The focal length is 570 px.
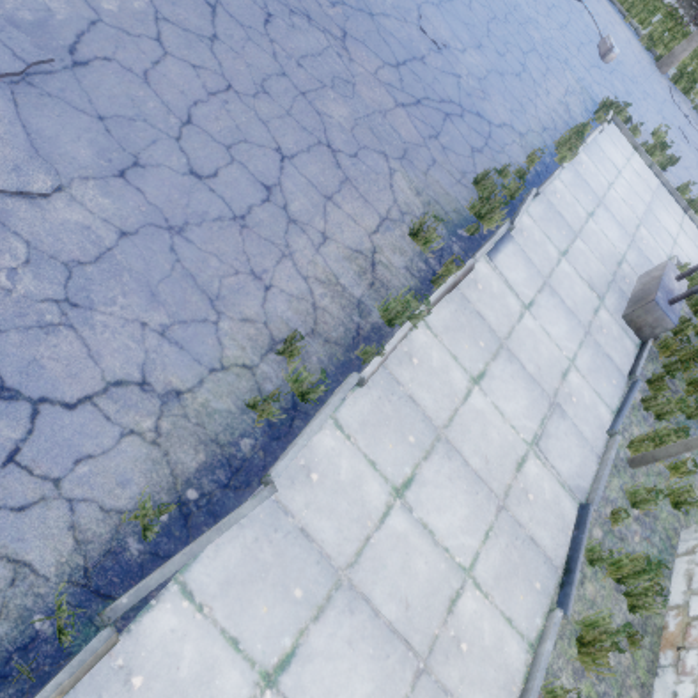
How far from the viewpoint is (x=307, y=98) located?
24.0 ft

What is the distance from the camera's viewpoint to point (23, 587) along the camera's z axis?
325cm

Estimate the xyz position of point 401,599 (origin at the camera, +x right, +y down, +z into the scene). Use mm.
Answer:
(435, 2132, 4712)

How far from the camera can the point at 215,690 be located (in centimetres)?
359

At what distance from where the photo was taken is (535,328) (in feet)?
26.3

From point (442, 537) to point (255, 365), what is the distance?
93.7 inches

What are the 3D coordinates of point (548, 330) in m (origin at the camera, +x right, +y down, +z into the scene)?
(2.81, -0.24, 8.18)

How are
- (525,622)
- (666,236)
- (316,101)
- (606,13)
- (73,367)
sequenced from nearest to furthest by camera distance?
1. (73,367)
2. (525,622)
3. (316,101)
4. (666,236)
5. (606,13)

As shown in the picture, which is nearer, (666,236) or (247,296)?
(247,296)

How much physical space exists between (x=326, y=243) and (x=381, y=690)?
4305 millimetres

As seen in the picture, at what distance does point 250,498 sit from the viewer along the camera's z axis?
4251 millimetres

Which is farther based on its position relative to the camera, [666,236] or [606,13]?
[606,13]

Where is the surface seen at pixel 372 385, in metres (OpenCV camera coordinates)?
(0.23, 0.38, 5.69)

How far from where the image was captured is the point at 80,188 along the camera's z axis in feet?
15.6

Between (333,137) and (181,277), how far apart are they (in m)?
3.33

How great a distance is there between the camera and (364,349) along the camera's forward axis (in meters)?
5.69

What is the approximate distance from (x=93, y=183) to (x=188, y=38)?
2661 mm

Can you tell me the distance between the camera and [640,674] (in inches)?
238

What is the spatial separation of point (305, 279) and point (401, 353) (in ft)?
4.28

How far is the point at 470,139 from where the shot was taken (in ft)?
31.1

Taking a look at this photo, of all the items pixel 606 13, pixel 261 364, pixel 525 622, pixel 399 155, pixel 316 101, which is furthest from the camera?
pixel 606 13

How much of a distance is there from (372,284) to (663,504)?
518 cm

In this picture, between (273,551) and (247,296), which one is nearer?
(273,551)
